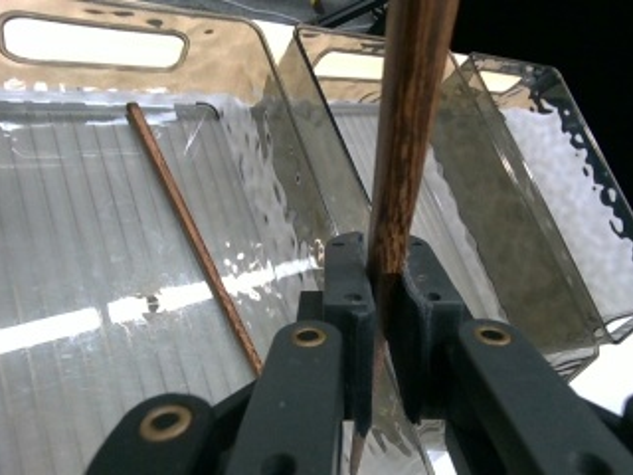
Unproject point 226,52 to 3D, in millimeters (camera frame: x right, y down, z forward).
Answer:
(-53, -110, 258)

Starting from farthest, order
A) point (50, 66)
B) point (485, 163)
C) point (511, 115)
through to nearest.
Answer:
point (511, 115)
point (485, 163)
point (50, 66)

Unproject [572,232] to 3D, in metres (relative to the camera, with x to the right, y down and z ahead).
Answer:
(0.279, -0.005, 0.451)

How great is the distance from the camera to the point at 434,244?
0.359 meters

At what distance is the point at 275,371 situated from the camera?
63mm

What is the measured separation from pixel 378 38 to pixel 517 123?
26.3cm

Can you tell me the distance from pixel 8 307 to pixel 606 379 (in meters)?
0.489

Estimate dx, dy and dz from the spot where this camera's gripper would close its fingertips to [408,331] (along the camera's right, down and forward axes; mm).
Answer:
(3, 11, -30)

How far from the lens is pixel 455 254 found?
367 millimetres

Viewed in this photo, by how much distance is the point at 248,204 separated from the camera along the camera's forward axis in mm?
284

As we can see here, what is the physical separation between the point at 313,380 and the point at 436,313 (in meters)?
0.027

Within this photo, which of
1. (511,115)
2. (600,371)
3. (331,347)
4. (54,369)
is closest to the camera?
(331,347)

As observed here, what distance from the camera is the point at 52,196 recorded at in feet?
0.753

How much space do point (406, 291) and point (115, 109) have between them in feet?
0.807

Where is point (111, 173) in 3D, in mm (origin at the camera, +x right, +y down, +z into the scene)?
(-116, -37, 250)

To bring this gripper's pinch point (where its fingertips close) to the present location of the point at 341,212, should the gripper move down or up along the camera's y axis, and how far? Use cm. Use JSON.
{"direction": "up", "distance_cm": 2.2}

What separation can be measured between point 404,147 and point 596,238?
46.0 centimetres

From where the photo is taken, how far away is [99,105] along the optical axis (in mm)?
262

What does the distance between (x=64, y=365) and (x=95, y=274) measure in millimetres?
46

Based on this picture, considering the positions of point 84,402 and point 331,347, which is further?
point 84,402

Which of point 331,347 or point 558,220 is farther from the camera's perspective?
point 558,220

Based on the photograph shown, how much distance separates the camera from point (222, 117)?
0.296 m

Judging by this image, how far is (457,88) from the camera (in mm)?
359

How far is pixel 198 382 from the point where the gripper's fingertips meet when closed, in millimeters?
154

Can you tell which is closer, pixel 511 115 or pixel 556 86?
pixel 556 86

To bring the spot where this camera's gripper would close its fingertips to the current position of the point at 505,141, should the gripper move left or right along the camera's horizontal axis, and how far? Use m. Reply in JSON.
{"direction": "right", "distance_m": 0.136}

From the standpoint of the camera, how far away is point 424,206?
14.61 inches
